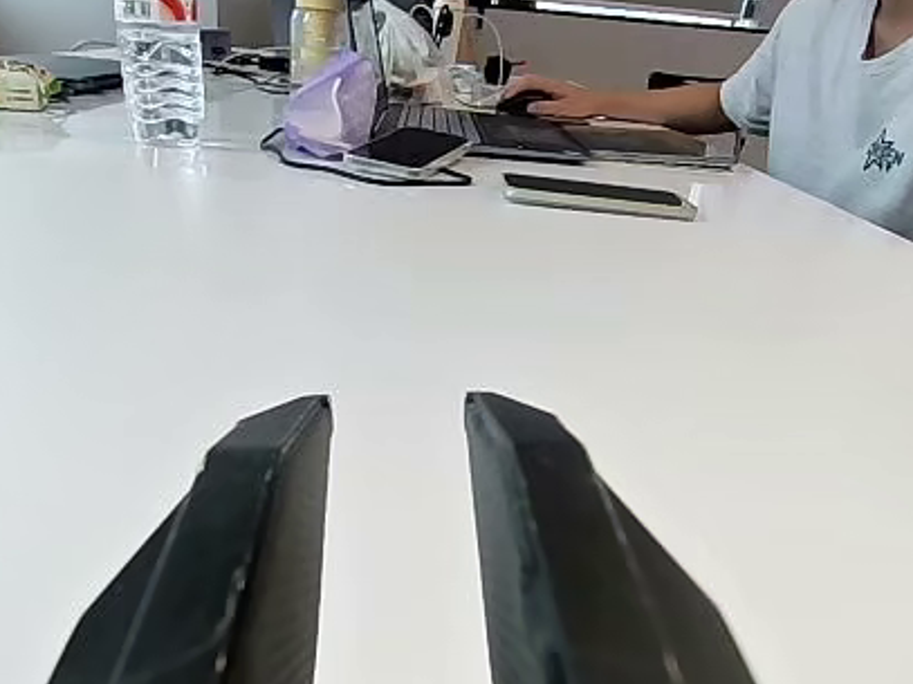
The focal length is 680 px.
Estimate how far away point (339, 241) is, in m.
0.45
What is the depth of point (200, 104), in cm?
65.4
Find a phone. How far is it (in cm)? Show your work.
Pixel: (523, 189)
Edges: (509, 187), (696, 207)
Size in pixels = sqrt((696 - 509)**2 + (207 - 187)**2) = 188 px
Real size ~ 16.6 cm
Depth = focal length * real size / size in pixels = 680 * 16.6 / 188 = 60.0 cm
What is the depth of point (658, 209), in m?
0.60
